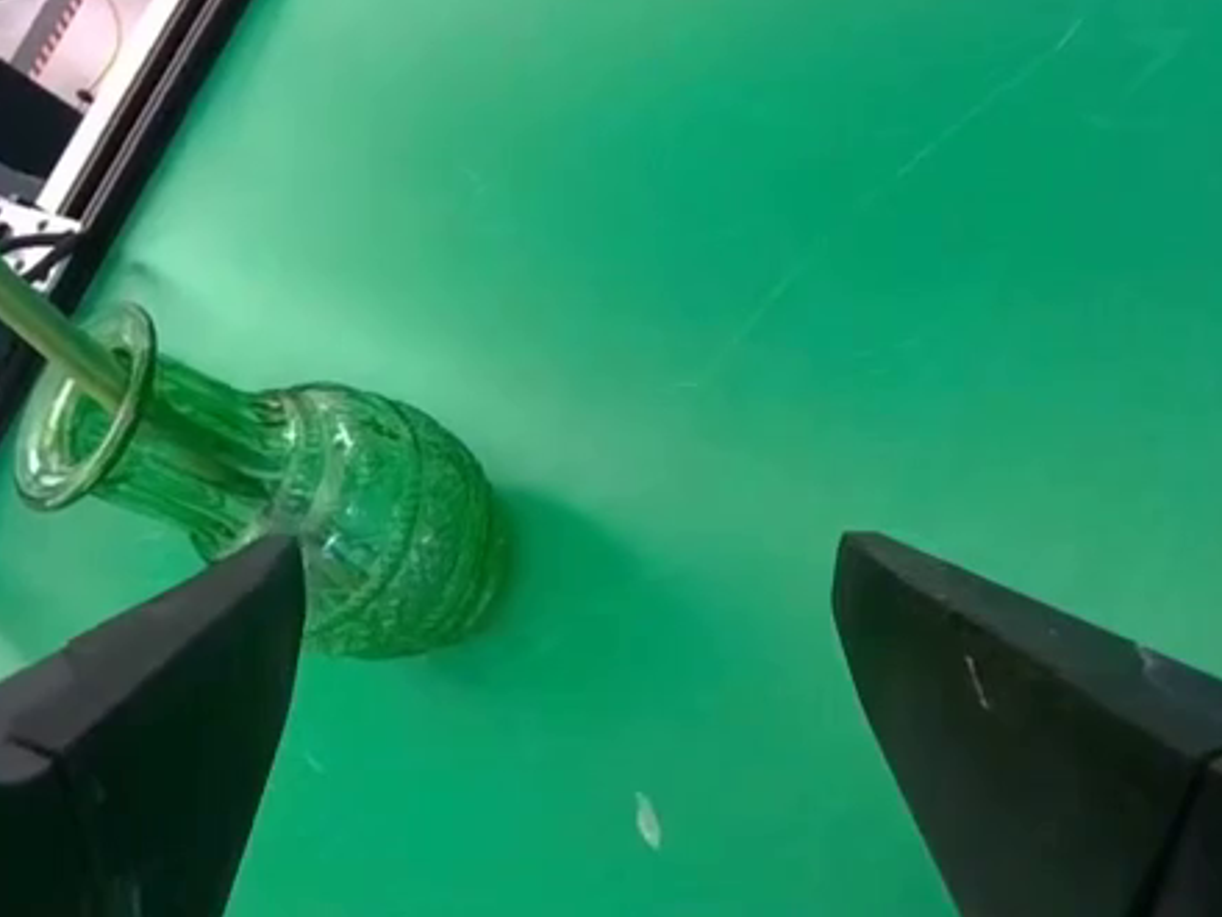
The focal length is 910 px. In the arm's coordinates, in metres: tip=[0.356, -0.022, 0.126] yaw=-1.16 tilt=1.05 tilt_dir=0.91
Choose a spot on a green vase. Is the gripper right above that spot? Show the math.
Green vase: at (315, 462)
Where the gripper would land: (913, 719)
Error right in the image ~ -0.105 m
Error up in the image ~ 0.062 m
Image right, in the arm's axes = (cos(yaw), sin(yaw)) = (cos(-1.16), sin(-1.16)) = (0.399, -0.917)
Image up, in the arm's axes = (-sin(yaw), cos(yaw)) = (0.917, 0.399)
Move = error right * image right + error up * image up = -0.105 * (0.399, -0.917) + 0.062 * (0.917, 0.399) = (0.015, 0.121) m
Goal = tip + move = (0.356, -0.022) + (0.015, 0.121) = (0.371, 0.099) m
Distance to move = sqrt(0.015**2 + 0.121**2) = 0.122 m
Lined up (within 0.02 m)? 0.122 >= 0.02, so no
